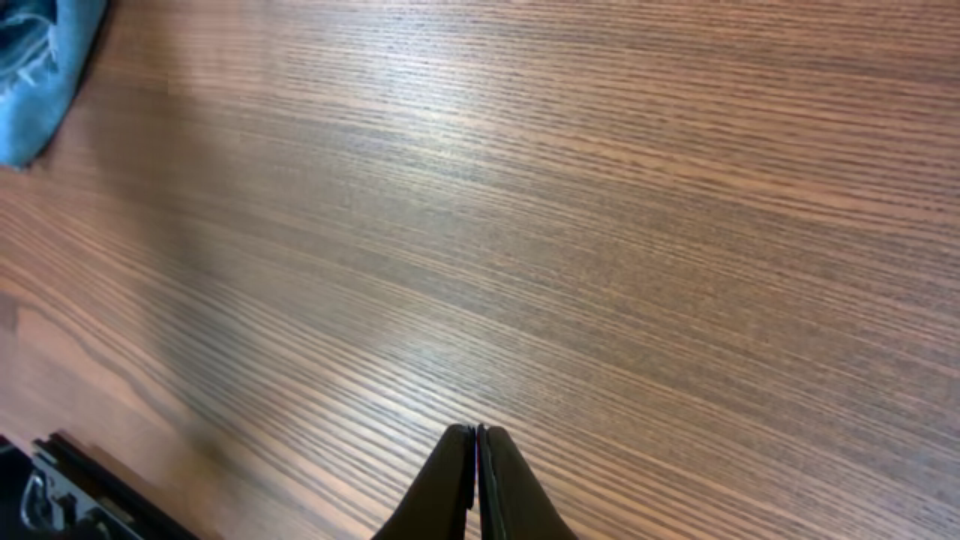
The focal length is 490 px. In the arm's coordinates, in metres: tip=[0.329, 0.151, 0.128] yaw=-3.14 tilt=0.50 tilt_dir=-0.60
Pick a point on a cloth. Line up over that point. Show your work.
Cloth: at (48, 27)
Spot straight below the gripper: (604, 303)
Error right in the picture ~ -0.396 m
Error up in the picture ~ 0.164 m
Picture right, in the arm's axes = (cos(yaw), sin(yaw)) = (cos(-3.14), sin(-3.14)) = (-1.000, -0.002)
Picture up, in the arm's axes = (-sin(yaw), cos(yaw)) = (0.002, -1.000)
Move = error right * picture right + error up * picture up = -0.396 * (-1.000, -0.002) + 0.164 * (0.002, -1.000) = (0.396, -0.163) m
Target = tip + move = (0.329, 0.151) + (0.396, -0.163) = (0.725, -0.012) m
Length of the move = sqrt(0.396**2 + (-0.163)**2) = 0.428 m
Lined up before the move (within 0.02 m)? 0.428 >= 0.02, so no
